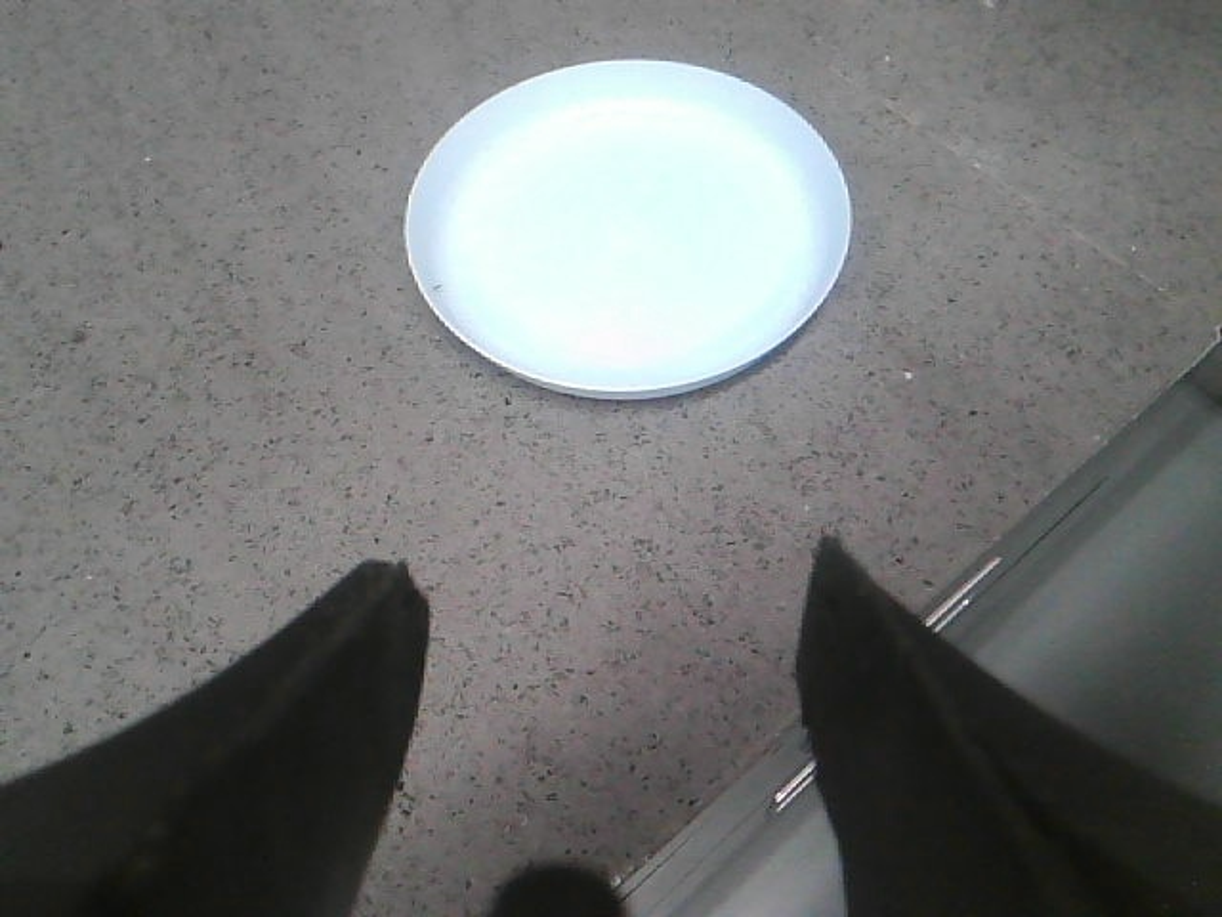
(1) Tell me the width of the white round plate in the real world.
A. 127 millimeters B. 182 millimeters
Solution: B.
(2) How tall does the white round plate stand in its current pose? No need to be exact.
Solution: 18 millimeters.
